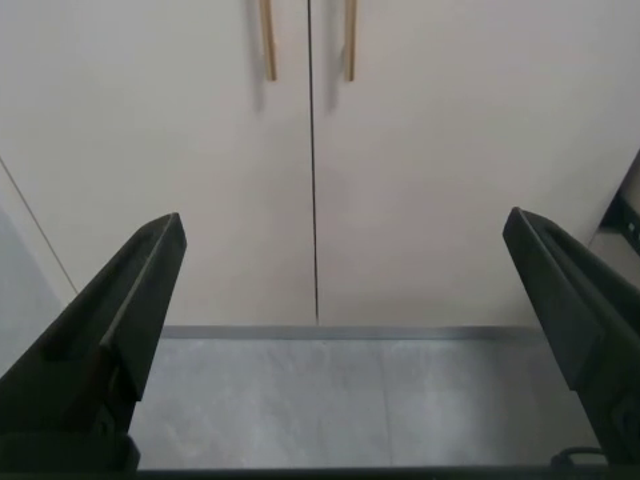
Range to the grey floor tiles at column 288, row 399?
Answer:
76.0 centimeters
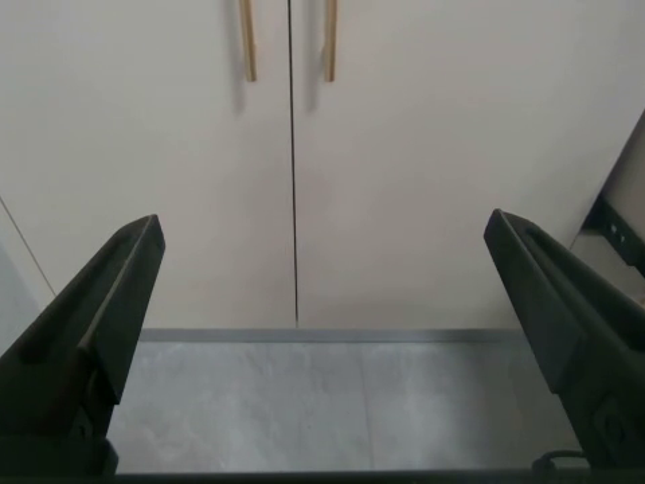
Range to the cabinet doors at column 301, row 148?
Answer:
52.2 centimeters
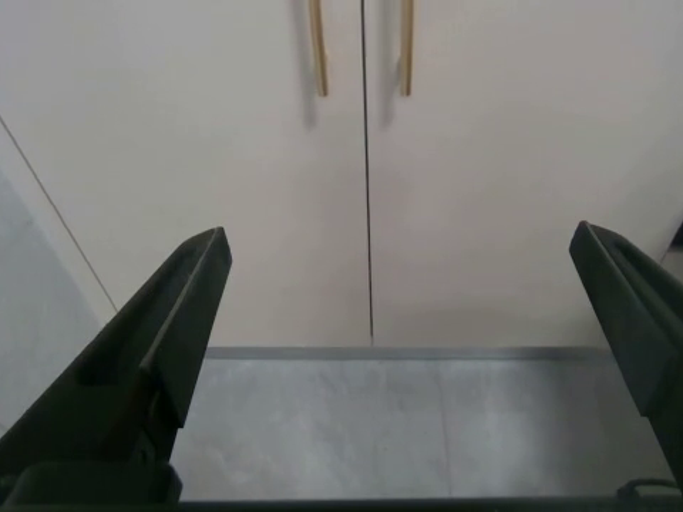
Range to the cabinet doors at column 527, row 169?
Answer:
52.0 centimeters
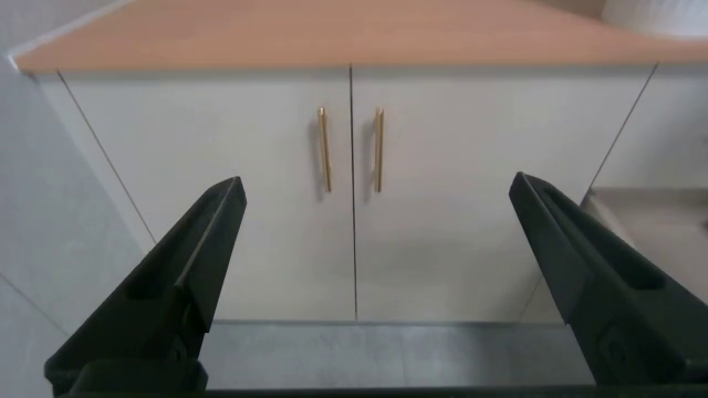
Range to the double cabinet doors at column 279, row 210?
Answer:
63.9 centimeters
